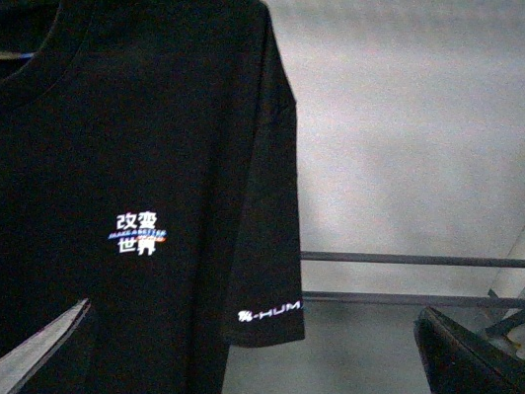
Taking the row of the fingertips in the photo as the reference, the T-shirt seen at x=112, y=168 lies above it.
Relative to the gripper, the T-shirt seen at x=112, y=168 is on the left.
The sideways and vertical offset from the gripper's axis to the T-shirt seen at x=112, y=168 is 9.6 cm to the left and 4.3 cm down.
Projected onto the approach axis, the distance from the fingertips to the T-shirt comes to 23.4 cm.
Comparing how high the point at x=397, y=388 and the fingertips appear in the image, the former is lower.
